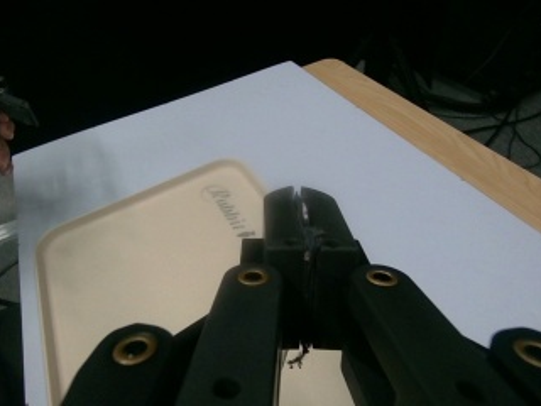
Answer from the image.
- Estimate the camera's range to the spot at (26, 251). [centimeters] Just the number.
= 41.9
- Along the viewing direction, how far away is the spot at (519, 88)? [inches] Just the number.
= 60.6
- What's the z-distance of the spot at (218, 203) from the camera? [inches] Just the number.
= 17.5
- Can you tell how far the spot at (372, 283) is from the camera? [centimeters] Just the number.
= 7.3
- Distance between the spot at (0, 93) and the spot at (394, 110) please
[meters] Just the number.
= 0.520
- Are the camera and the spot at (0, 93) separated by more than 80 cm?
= No
